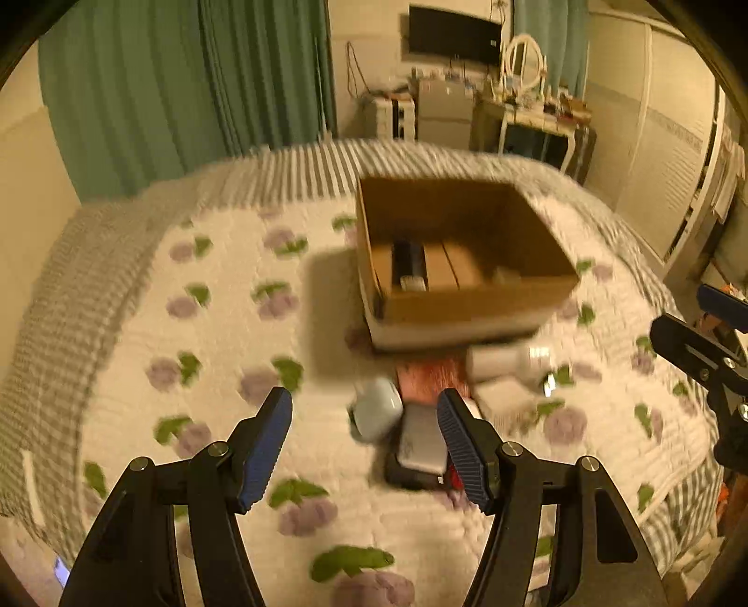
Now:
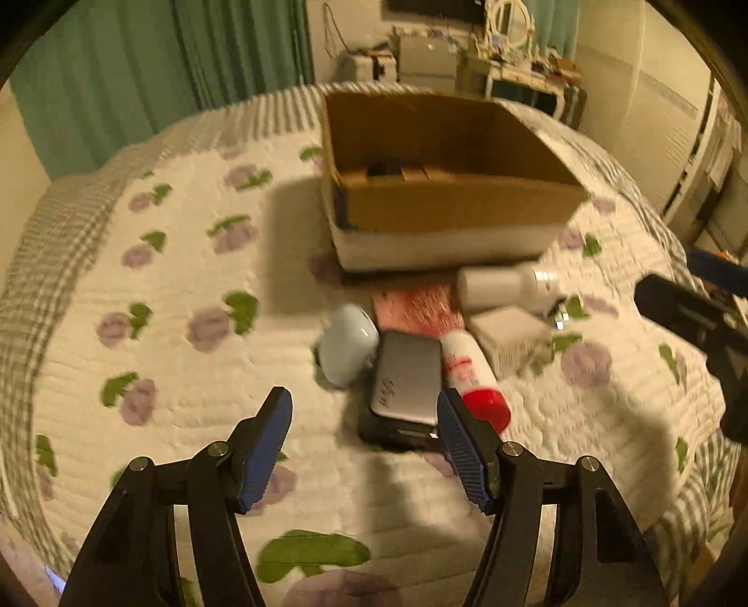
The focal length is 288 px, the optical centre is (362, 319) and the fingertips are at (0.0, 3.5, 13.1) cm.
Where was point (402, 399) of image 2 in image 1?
[419, 452]
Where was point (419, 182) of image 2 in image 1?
[440, 292]
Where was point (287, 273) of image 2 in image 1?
[326, 343]
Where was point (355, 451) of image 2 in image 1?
[382, 490]
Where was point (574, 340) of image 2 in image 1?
[557, 406]
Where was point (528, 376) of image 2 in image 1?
[517, 436]
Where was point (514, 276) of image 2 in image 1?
[512, 353]
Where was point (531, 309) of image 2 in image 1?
[525, 379]
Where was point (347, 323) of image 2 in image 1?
[379, 396]
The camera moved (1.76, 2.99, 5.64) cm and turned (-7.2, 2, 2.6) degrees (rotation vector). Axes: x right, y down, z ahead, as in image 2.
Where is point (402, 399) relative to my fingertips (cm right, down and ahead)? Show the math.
Same point in image 1: (419, 452)
Lens distortion: too large to triangulate
Estimated depth: about 14.8 cm
Right of the camera = (x - centre x) * depth / focal length = (402 - 362) * 14.8 / 288 = 2.1 cm
Down from the camera = (y - centre y) * depth / focal length = (399 - 319) * 14.8 / 288 = 4.1 cm
From the fingertips = (right, down, depth) - fingertips = (2.1, 4.1, 14.8) - (0.0, 3.5, 13.1) = (2.1, 0.6, 1.7) cm
Between the fingers? maybe
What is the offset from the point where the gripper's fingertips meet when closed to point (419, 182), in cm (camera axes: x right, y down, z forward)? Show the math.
Same point in image 1: (440, 292)
Lens distortion: too large to triangulate
Estimated depth: about 15.5 cm
Right of the camera: about 3.4 cm
Down from the camera: about -8.2 cm
From the fingertips = (right, down, depth) - fingertips = (3.4, -8.2, 15.5) - (0.0, 3.5, 13.1) = (3.4, -11.7, 2.4) cm
Between the fingers? no
